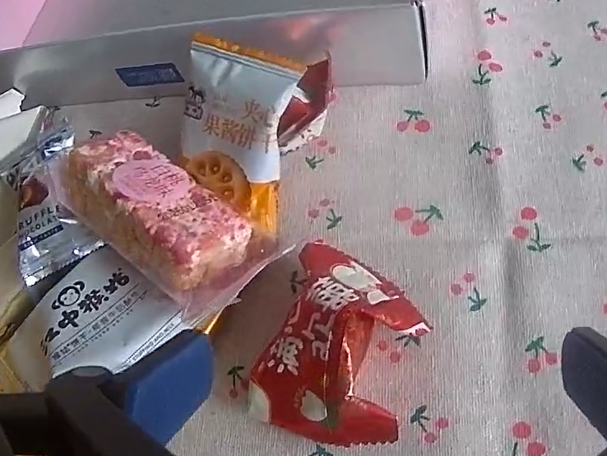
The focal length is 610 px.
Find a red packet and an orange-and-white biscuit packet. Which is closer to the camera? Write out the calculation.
Red packet: pixel (327, 344), depth ≈ 17.6 cm
Orange-and-white biscuit packet: pixel (227, 130), depth ≈ 20.8 cm
Depths: 17.6 < 20.8
Closer to the camera: red packet
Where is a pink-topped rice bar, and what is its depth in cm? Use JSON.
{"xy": [162, 202], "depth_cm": 19.3}
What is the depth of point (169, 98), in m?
0.280
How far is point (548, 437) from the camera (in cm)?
18.6
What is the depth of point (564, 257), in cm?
21.6
